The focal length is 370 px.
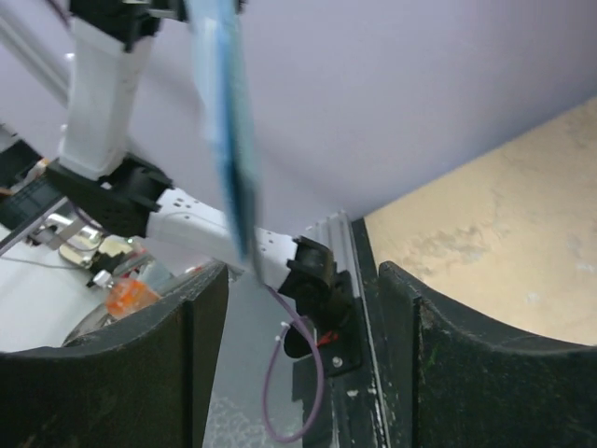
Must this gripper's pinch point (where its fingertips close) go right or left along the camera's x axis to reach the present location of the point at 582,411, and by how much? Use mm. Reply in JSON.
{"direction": "right", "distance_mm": 35}

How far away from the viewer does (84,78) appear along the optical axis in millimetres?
358

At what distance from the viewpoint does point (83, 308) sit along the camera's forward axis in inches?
98.22

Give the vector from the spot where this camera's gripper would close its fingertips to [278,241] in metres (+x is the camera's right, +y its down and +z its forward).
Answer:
(-0.036, 0.001, 0.365)

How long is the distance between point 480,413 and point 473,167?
70.2 cm

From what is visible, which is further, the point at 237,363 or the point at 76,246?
the point at 76,246

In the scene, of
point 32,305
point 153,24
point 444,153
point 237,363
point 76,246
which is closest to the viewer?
point 153,24

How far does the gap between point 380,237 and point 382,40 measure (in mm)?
344

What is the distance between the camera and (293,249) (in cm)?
51.7

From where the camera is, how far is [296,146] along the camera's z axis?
731mm

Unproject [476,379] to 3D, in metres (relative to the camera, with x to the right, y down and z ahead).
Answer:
(0.030, 0.026, 0.064)

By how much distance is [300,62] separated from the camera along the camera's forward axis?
0.637 metres

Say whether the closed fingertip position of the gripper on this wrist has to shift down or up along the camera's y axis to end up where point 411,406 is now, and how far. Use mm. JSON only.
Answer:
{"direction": "down", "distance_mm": 34}

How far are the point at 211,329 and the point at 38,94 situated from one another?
0.925 m

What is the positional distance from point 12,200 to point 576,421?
3473 millimetres

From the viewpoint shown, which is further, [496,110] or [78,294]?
[78,294]

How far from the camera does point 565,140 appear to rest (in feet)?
1.965

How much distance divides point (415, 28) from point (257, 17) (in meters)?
0.261

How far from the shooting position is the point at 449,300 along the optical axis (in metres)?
0.100

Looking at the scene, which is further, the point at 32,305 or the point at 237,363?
the point at 32,305

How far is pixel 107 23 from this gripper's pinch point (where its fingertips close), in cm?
30.8

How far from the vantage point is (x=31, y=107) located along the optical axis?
0.830 metres

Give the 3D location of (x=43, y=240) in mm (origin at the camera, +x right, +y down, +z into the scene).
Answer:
(-782, 34, 1083)

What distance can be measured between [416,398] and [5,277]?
295.7cm

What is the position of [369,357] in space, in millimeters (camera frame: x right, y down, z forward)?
(91, 180, 511)

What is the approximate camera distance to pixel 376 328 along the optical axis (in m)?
0.548

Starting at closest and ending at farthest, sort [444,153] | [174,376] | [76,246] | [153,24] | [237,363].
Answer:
1. [174,376]
2. [153,24]
3. [237,363]
4. [444,153]
5. [76,246]
